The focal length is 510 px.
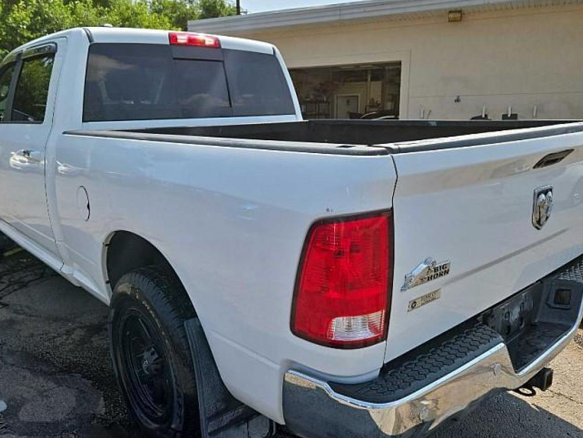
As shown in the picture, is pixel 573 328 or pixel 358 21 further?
pixel 358 21

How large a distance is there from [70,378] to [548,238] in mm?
2938

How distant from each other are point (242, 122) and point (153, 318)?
2169mm

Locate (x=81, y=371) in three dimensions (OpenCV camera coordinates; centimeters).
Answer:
(-140, 102, 332)

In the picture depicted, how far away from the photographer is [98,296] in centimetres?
309

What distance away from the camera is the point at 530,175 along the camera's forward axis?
2.15 m

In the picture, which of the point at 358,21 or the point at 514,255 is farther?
the point at 358,21

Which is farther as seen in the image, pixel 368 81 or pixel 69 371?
pixel 368 81

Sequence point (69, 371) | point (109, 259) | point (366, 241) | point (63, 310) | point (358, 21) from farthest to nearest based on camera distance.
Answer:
1. point (358, 21)
2. point (63, 310)
3. point (69, 371)
4. point (109, 259)
5. point (366, 241)

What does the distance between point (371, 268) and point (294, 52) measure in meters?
12.9

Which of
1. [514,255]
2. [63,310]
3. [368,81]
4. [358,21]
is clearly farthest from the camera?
[368,81]

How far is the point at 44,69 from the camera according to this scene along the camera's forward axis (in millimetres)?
3699

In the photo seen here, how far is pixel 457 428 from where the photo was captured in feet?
9.08

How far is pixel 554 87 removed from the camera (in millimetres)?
11138

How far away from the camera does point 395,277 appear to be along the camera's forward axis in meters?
1.65

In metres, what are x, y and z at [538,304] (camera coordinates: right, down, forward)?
(1.27, 0.44, 2.61)

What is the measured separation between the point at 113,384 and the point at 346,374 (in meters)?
2.08

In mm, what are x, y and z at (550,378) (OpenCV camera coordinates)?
(1260, 775, 2479)

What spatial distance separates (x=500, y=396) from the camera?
10.1 ft

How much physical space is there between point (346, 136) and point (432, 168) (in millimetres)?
2418

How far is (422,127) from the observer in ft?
11.8

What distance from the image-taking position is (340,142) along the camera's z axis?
409cm

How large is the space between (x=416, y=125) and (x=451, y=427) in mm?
1991
